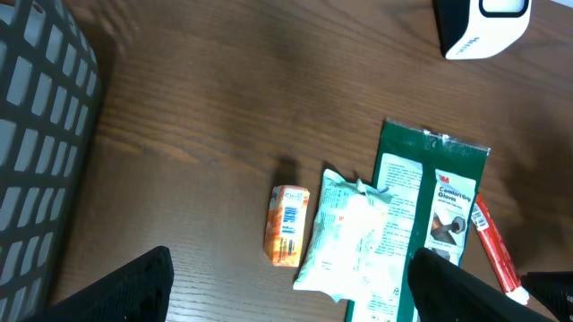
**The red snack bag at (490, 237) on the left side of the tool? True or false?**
false

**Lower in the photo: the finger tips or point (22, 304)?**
In the photo, point (22, 304) appears lower than the finger tips.

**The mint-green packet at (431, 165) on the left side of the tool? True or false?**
false

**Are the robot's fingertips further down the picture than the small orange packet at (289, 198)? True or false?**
True.

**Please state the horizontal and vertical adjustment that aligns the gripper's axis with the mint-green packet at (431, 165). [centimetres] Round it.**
It's 17 cm right and 9 cm down.

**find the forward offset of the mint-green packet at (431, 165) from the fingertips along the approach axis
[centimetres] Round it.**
Looks like 25 cm.

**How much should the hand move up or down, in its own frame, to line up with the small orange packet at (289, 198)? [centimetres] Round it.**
Shift 8 cm down.

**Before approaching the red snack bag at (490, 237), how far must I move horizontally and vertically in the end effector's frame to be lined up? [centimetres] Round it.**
Go 25 cm right and 17 cm down.

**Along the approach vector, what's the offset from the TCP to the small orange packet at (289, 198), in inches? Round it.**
I'd say 6 in.

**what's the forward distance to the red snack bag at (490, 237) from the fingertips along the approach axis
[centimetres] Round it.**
Roughly 21 cm ahead of the tips.

